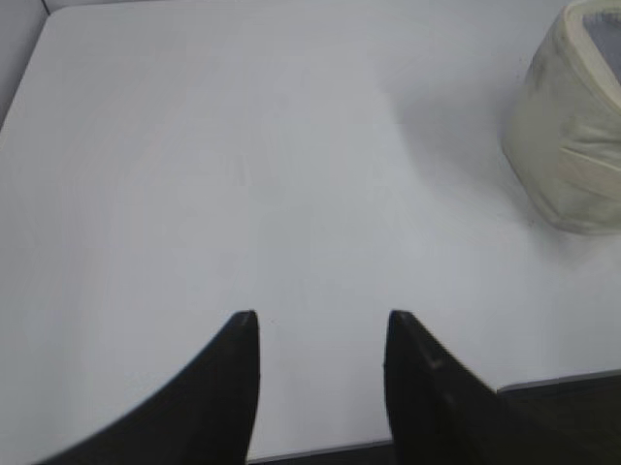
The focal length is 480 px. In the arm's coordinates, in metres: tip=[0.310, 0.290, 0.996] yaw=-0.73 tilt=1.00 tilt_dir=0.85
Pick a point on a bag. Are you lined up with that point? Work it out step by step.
Bag: at (571, 135)
Spot straight below the gripper: below the picture
Offset right in the picture ≈ 0.185 m
Offset up in the picture ≈ 0.213 m
Picture right, in the arm's axes = (cos(yaw), sin(yaw)) = (cos(-0.73), sin(-0.73)) = (0.745, -0.667)
Picture up, in the arm's axes = (-sin(yaw), cos(yaw)) = (0.667, 0.745)
Move = offset right * picture right + offset up * picture up = 0.185 * (0.745, -0.667) + 0.213 * (0.667, 0.745) = (0.280, 0.035) m
Goal = tip + move = (0.310, 0.290) + (0.280, 0.035) = (0.590, 0.325) m
Length of the move = sqrt(0.280^2 + 0.035^2) = 0.282 m
Lined up (within 0.02 m)? 0.282 >= 0.02, so no
